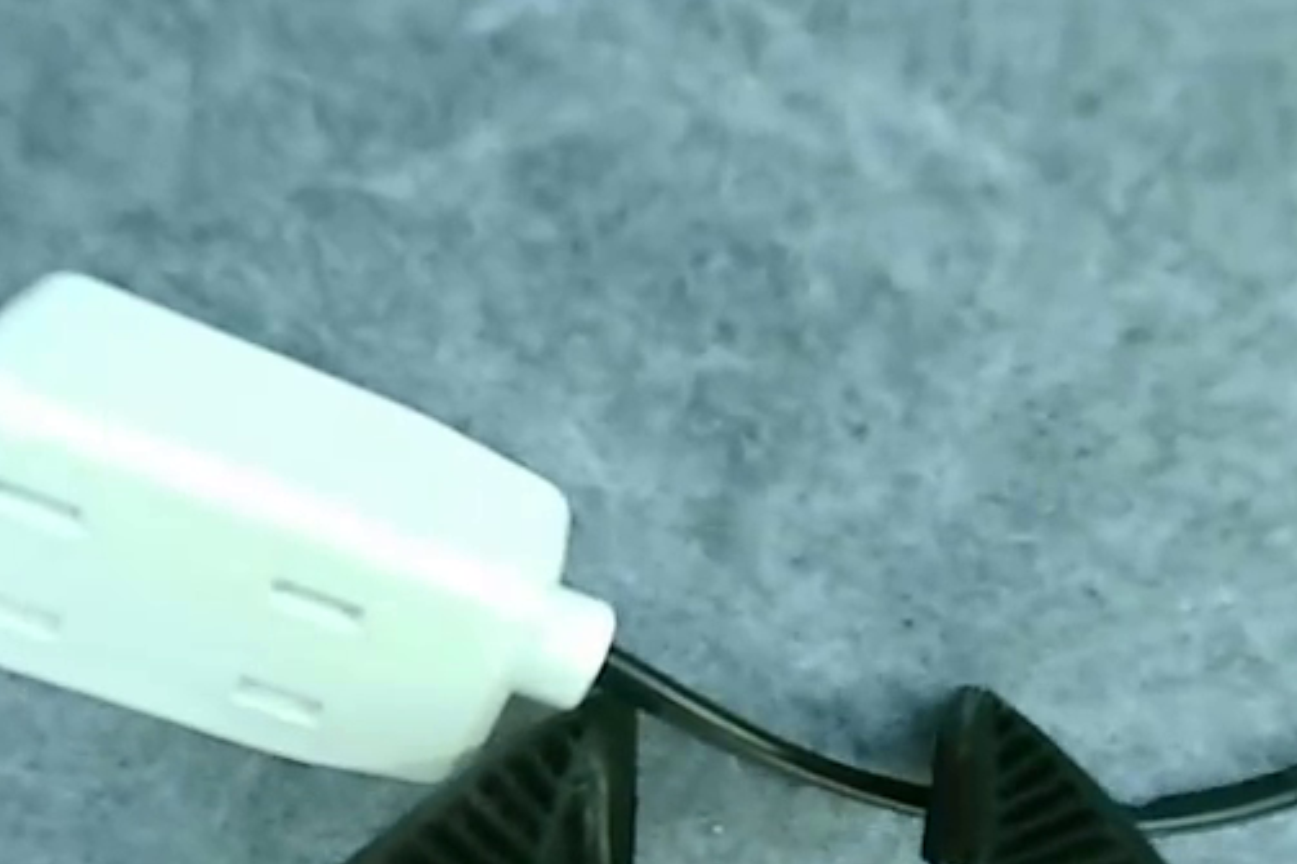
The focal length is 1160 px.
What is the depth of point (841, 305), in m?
0.101
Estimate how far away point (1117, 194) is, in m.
0.096
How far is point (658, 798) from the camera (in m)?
0.129
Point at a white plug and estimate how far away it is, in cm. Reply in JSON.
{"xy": [174, 524], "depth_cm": 9.4}
